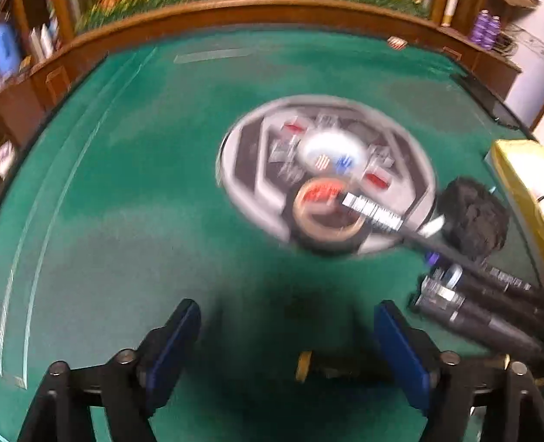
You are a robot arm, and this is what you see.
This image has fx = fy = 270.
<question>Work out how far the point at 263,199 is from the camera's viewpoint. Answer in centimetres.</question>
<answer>19.4 cm</answer>
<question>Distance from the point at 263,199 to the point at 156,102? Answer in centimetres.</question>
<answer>20.8 cm</answer>
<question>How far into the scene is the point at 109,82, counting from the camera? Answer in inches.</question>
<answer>13.3 in</answer>
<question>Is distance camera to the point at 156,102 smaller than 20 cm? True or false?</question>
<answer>false</answer>
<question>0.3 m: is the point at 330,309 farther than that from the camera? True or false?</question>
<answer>false</answer>
